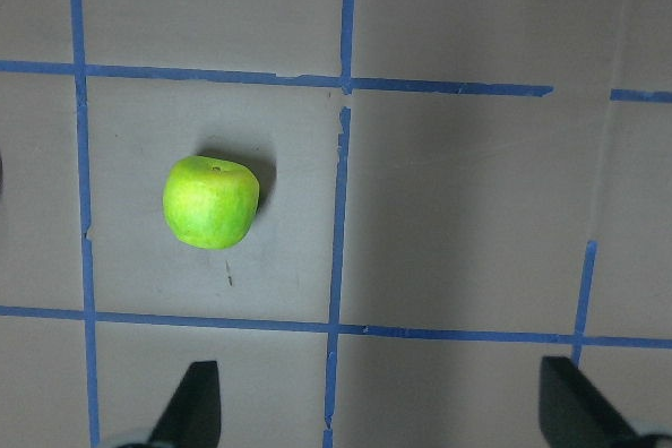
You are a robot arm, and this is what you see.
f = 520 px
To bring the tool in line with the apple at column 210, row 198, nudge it left.
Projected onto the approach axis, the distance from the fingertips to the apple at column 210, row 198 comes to 25.8 cm.
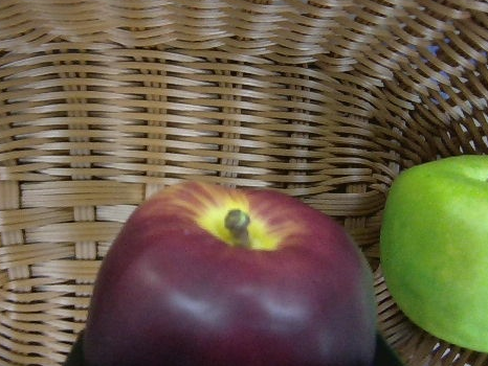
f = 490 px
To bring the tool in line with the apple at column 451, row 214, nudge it right.
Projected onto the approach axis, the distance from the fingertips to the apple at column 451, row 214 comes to 2.5 cm.
